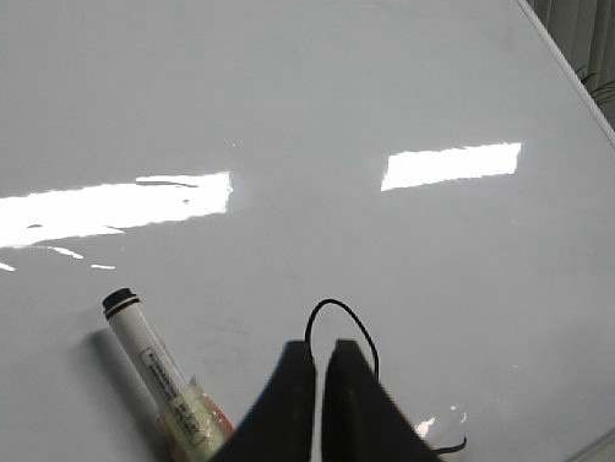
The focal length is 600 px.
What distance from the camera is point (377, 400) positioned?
90 millimetres

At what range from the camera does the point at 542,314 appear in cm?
43.9

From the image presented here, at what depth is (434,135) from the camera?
1.565 ft

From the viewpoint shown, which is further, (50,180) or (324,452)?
(50,180)

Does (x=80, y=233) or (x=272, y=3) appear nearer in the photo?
(x=80, y=233)

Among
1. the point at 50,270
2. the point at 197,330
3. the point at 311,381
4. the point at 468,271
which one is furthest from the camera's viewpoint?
the point at 468,271

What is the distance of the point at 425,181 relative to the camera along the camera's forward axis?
0.441m

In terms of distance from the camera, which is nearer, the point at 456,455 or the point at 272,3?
the point at 456,455

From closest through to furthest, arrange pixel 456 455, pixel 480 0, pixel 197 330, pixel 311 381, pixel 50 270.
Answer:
pixel 311 381 < pixel 50 270 < pixel 197 330 < pixel 456 455 < pixel 480 0

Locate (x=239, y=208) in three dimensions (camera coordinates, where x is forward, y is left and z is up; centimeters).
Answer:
(33.8, 3.8, 1.2)

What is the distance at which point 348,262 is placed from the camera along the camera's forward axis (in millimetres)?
362

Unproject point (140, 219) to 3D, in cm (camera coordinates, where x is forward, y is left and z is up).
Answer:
(30.3, 8.3, 0.6)

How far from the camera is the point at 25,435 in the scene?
0.776 ft

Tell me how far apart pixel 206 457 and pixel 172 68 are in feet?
0.729

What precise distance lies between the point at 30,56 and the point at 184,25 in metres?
0.105

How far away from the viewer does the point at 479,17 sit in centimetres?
62.1

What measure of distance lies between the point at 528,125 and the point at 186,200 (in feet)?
1.228

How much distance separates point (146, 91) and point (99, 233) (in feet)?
0.314

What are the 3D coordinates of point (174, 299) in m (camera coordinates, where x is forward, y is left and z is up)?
(0.294, 0.064, -0.033)

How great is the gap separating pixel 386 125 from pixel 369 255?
0.400ft

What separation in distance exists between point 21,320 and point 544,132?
48.8 cm

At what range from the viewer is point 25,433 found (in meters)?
0.237

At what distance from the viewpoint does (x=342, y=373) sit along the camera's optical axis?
0.321ft
